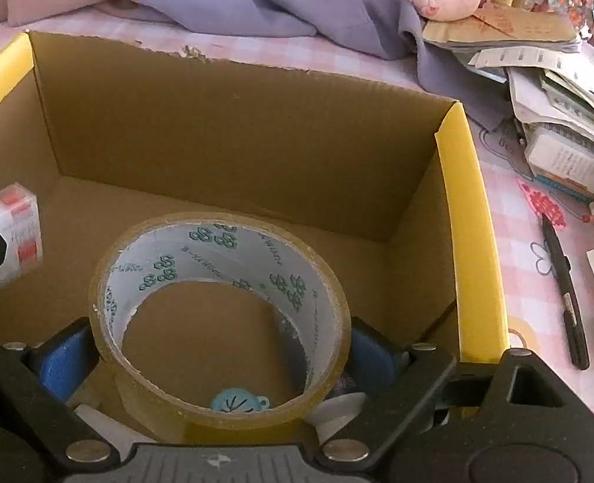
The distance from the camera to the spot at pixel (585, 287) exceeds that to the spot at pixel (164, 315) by 7 cm.
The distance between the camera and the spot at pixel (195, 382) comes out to 22 cm.
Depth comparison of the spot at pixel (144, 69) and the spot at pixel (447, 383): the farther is the spot at pixel (144, 69).
